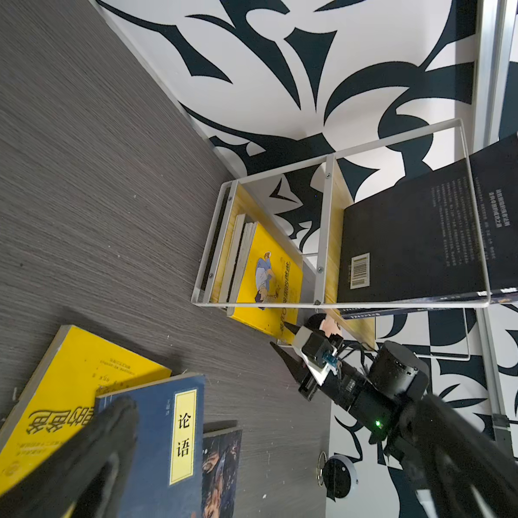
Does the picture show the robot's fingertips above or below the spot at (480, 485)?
Above

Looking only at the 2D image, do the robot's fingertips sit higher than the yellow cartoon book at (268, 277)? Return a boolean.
False

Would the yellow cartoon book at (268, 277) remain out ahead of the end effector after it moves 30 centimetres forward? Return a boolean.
True

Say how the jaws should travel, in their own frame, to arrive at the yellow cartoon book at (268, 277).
0.4 centimetres to the left; 18.0 centimetres down; 36.6 centimetres forward

